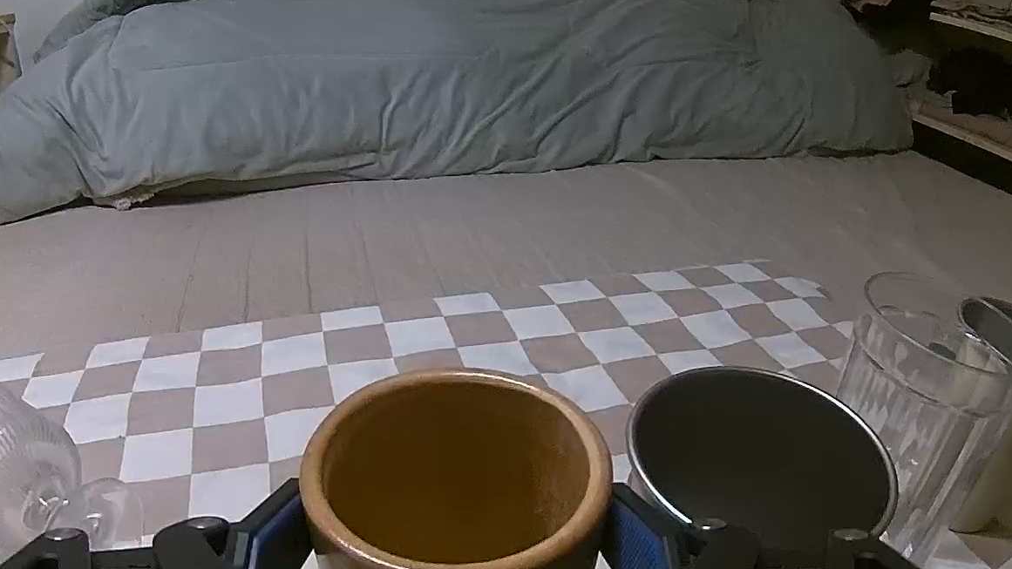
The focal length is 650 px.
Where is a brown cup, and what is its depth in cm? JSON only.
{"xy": [456, 511], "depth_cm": 17.9}
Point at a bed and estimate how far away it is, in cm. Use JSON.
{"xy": [443, 89], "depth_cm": 98.3}
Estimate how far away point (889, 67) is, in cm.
128.5
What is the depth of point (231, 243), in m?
0.77
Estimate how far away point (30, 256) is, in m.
0.71
